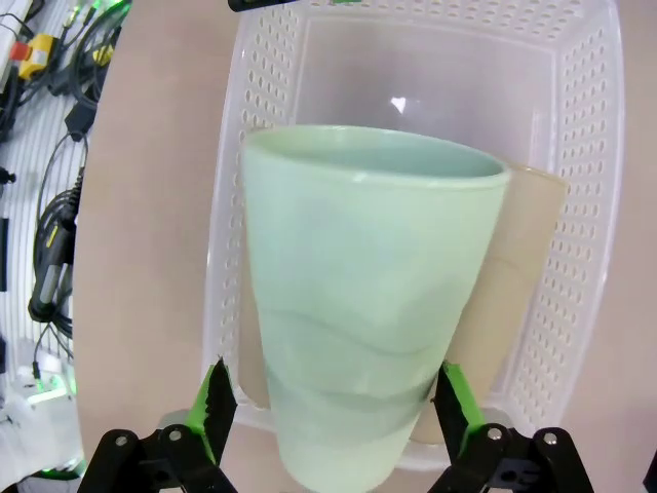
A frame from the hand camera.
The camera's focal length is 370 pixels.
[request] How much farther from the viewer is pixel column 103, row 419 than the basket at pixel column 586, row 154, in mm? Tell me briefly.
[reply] Around 147 millimetres deeper.
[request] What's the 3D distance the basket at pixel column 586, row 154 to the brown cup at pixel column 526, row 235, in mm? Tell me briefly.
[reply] My estimate is 89 millimetres.
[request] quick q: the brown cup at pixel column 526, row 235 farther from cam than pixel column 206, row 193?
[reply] No
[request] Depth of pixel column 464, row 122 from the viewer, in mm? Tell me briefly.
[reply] Approximately 247 millimetres.
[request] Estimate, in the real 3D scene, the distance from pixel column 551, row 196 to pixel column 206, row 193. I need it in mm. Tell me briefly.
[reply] approx 248 millimetres
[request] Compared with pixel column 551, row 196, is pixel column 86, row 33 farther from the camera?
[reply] Yes
